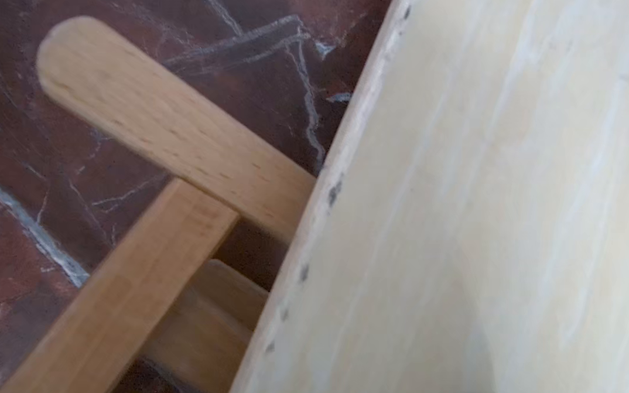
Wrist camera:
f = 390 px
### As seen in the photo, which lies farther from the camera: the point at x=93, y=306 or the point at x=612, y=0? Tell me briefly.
The point at x=612, y=0 is further.

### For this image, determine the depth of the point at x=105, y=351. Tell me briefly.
It's about 9.0 centimetres away.

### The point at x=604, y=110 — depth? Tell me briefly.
That's 11.1 centimetres.

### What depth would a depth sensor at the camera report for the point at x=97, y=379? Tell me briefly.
About 8.8 centimetres.

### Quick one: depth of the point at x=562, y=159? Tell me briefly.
I'd estimate 10.6 centimetres.

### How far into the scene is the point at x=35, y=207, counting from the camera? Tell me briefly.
Somewhere near 14.8 centimetres.

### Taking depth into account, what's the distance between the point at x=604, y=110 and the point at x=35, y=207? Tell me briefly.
Estimated: 19.2 centimetres.

